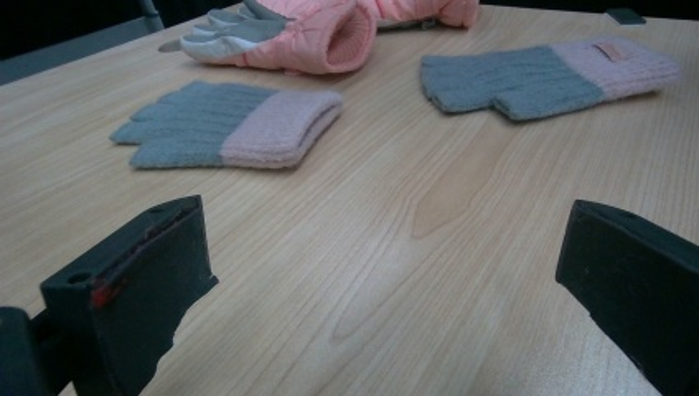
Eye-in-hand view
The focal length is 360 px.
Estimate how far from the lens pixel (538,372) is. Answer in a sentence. The range from the camera to pixel (538,372) is 11.8 cm.
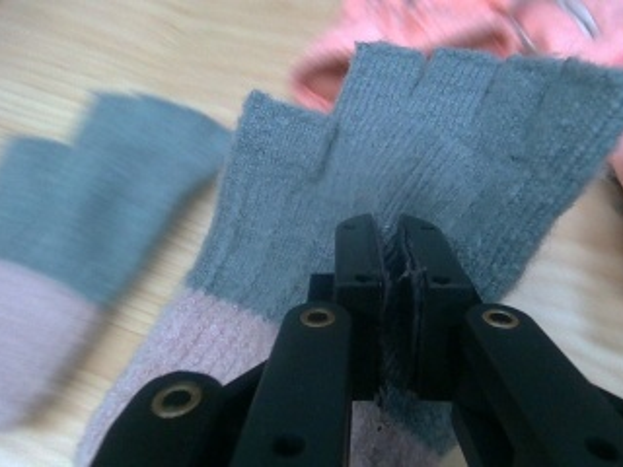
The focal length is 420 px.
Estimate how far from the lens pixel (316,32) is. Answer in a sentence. The range from the camera to pixel (316,32) is 25.7 cm.
